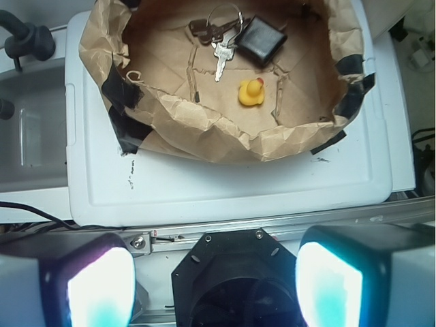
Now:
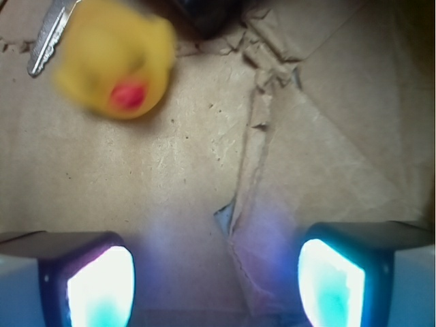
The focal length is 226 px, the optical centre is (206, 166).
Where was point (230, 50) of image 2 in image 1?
[270, 71]
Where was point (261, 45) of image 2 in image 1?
[278, 69]
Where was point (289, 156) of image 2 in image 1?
[288, 97]
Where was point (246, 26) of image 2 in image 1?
[274, 64]
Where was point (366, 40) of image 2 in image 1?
[307, 63]
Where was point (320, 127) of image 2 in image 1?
[295, 88]
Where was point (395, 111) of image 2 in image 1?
[316, 82]
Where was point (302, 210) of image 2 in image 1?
[292, 110]
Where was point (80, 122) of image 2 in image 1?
[232, 93]
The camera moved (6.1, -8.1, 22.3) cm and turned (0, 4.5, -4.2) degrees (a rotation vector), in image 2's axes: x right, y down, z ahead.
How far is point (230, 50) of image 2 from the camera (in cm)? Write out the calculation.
Match in image 1: (270, 71)
Lens distortion: small
Corrected for the turn = (270, 71) rotated by (0, -4.5, 4.2) degrees = (258, 77)
Disparity in x = 258 - 230 = 28 px
Pixels from centre = 258 - 206 = 52 px
Depth = (focal length * move right - pixels from centre * move ahead) / disparity = (226 * 6.1 - 52 * 22.3) / 28 = (1378.6 - 1159.6) / 28 = 219 / 28 = 7.8 cm
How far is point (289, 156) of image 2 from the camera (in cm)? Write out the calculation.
Match in image 1: (288, 97)
Lens distortion: small
Corrected for the turn = (288, 97) rotated by (0, -4.5, 4.2) degrees = (273, 104)
Disparity in y = 104 - 156 = -52 px
Pixels from centre = 104 - 166 = -62 px
Depth = (focal length * move down - pixels from centre * move ahead) / disparity = (226 * (-8.1) - (-62) * 22.3) / (-52) = (-1830.6 - (-1382.6)) / (-52) = -448 / (-52) = 8.6 cm
